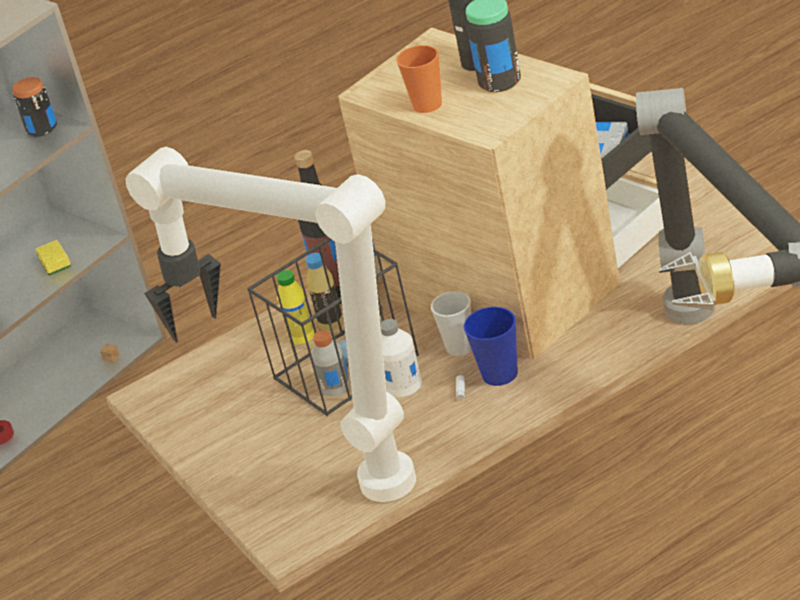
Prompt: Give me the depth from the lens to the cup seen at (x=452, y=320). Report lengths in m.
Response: Its depth is about 3.47 m.

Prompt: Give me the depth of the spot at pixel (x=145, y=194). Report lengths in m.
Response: It's 3.15 m away.

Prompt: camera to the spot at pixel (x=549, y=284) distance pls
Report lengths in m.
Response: I'd say 3.44 m.

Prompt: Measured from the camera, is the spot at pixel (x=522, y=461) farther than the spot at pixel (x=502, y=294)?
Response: Yep

